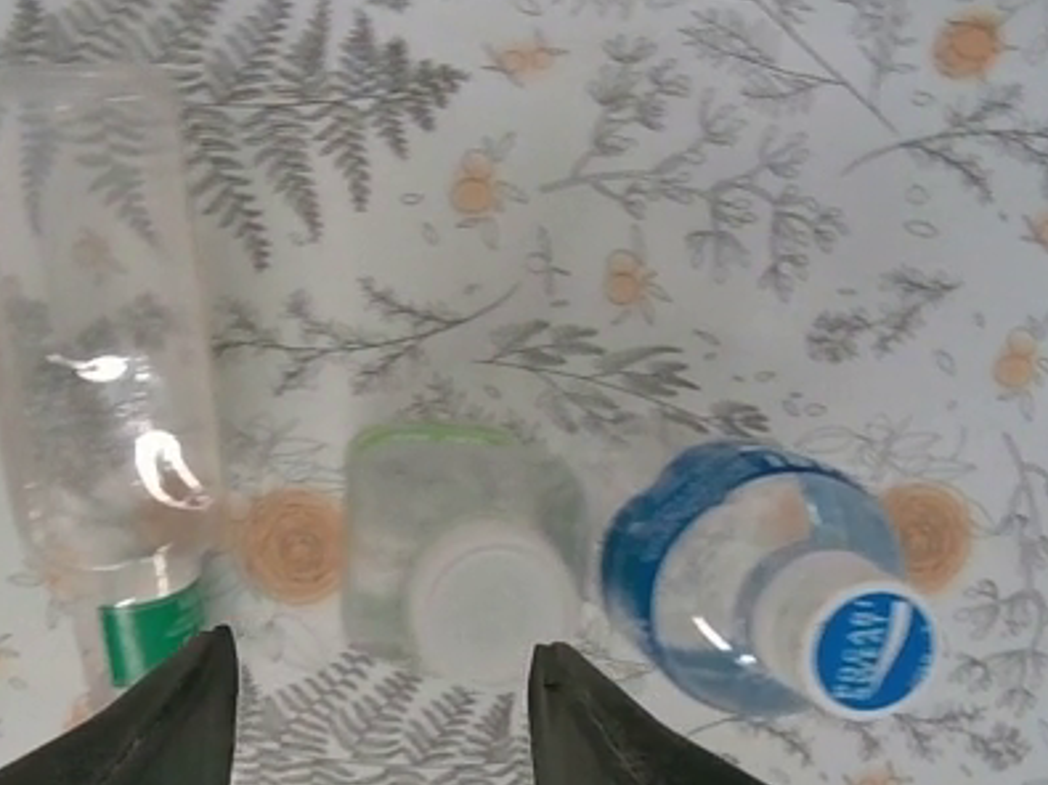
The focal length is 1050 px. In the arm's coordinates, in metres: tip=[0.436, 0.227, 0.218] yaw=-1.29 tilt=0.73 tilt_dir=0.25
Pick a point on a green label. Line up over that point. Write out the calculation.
Green label: at (144, 635)
Going straight down, the gripper lands at: (375, 549)
Offset right in the image ≈ -0.068 m
Offset up in the image ≈ -0.035 m
Image right, in the arm's axes = (cos(yaw), sin(yaw)) = (cos(-1.29), sin(-1.29)) = (0.277, -0.961)
Image up, in the arm's axes = (-sin(yaw), cos(yaw)) = (0.961, 0.277)
Move = offset right × image right + offset up × image up = -0.068 × (0.277, -0.961) + (-0.035) × (0.961, 0.277) = (-0.052, 0.056) m
New position = tip + move = (0.436, 0.227) + (-0.052, 0.056) = (0.384, 0.283) m
Length of the move = √((-0.052)² + 0.056²) = 0.076 m
Lined up to begin with (within 0.02 m)? 0.076 ≥ 0.02, so no
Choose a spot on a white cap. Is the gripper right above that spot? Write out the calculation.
White cap: at (492, 590)
Going straight down, the gripper lands at: (375, 549)
Offset right in the image ≈ 0.021 m
Offset up in the image ≈ 0.001 m
Image right, in the arm's axes = (cos(yaw), sin(yaw)) = (cos(-1.29), sin(-1.29)) = (0.277, -0.961)
Image up, in the arm's axes = (-sin(yaw), cos(yaw)) = (0.961, 0.277)
Move = offset right × image right + offset up × image up = 0.021 × (0.277, -0.961) + 0.001 × (0.961, 0.277) = (0.007, -0.020) m
New position = tip + move = (0.436, 0.227) + (0.007, -0.020) = (0.443, 0.207) m
Length of the move = √(0.007² + (-0.020)²) = 0.021 m
Lined up (within 0.02 m)? 0.021 ≥ 0.02, so no
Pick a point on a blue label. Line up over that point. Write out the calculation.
Blue label: at (876, 637)
Going straight down, the gripper lands at: (375, 549)
Offset right in the image ≈ 0.097 m
Offset up in the image ≈ -0.008 m
Image right, in the arm's axes = (cos(yaw), sin(yaw)) = (cos(-1.29), sin(-1.29)) = (0.277, -0.961)
Image up, in the arm's axes = (-sin(yaw), cos(yaw)) = (0.961, 0.277)
Move = offset right × image right + offset up × image up = 0.097 × (0.277, -0.961) + (-0.008) × (0.961, 0.277) = (0.019, -0.095) m
New position = tip + move = (0.436, 0.227) + (0.019, -0.095) = (0.455, 0.132) m
Length of the move = √(0.019² + (-0.095)²) = 0.097 m
Lined up to begin with (within 0.02 m)? 0.097 ≥ 0.02, so no
